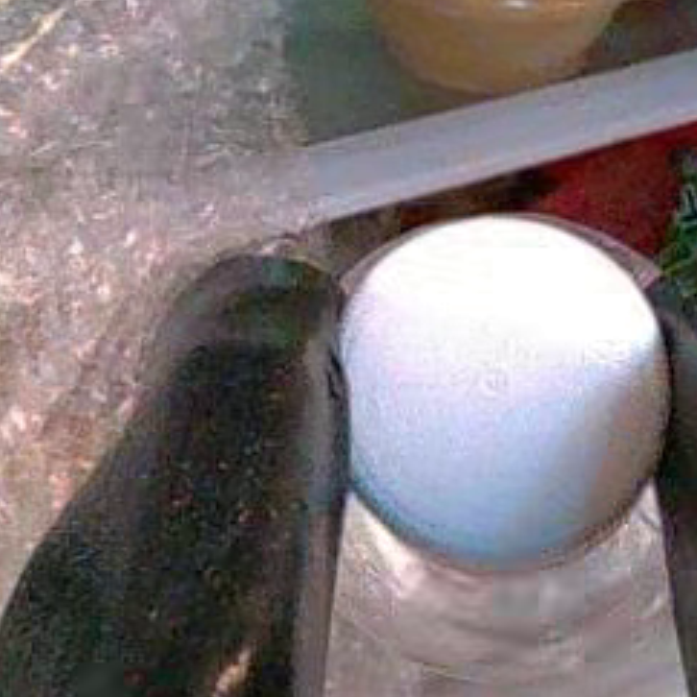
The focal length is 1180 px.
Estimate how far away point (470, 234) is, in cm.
9.7
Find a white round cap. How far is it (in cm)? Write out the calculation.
Position in the image: (505, 364)
Edges: (492, 216), (522, 566)
Size in pixels = sqrt((522 - 492)^2 + (566 - 216)^2) = 351 px
True size ≈ 2.8 cm
Distance from the camera = focal length * true size / size in pixels = 1180 * 2.8 / 351 = 9.4 cm
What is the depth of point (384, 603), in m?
0.104
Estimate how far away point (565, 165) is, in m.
0.538
